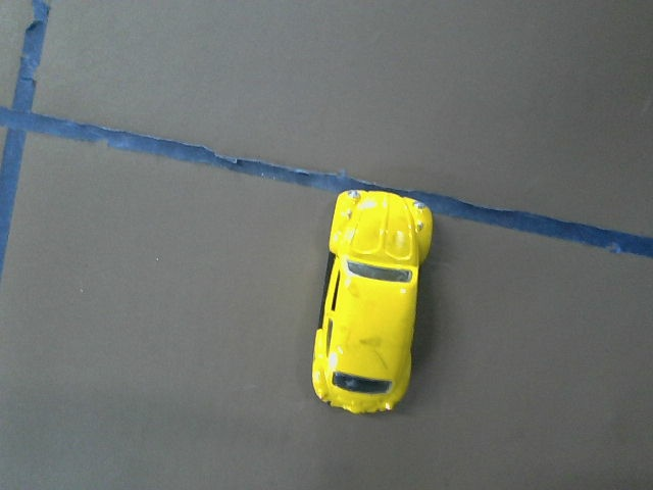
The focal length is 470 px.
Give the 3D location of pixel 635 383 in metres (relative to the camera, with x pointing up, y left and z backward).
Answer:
(-0.070, -0.159, -0.244)

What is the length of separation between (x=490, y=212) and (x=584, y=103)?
0.07m

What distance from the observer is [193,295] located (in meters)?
0.24

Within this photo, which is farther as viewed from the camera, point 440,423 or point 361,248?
point 440,423

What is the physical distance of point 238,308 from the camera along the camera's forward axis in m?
0.24

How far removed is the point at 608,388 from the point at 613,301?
4.5 centimetres

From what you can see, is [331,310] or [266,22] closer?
[331,310]

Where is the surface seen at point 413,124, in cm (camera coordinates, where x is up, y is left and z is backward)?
(6.3, -4.4, -24.3)

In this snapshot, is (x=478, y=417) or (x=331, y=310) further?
(x=478, y=417)

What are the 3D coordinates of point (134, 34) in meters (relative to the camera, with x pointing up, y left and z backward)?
(0.110, 0.099, -0.244)

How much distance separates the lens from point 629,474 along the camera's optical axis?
0.801 feet

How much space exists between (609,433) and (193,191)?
0.25 m

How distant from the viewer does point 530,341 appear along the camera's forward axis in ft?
0.80

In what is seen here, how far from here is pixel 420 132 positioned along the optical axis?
0.24 metres

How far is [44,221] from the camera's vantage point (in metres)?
0.24

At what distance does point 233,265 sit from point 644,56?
9.34 inches

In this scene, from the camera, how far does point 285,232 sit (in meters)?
0.24

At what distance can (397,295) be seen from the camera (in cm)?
20.8

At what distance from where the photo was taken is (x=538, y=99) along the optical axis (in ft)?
0.80

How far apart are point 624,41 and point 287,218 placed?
196 mm

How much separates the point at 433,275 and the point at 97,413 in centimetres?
18.7
